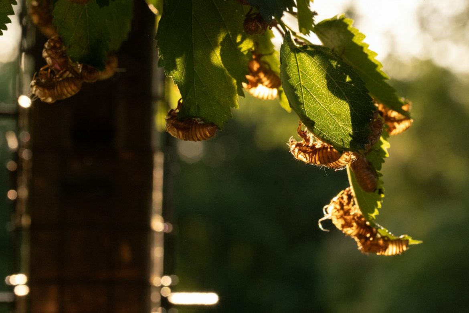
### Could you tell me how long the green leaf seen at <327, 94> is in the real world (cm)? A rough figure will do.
Somewhere around 4 cm.

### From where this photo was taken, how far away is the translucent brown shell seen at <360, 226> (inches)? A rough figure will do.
It's roughly 12 in from the lens.

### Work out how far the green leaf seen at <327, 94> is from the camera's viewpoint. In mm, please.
Its depth is about 240 mm.

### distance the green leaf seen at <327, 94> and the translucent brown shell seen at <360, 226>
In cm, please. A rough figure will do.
About 8 cm, straight-line.

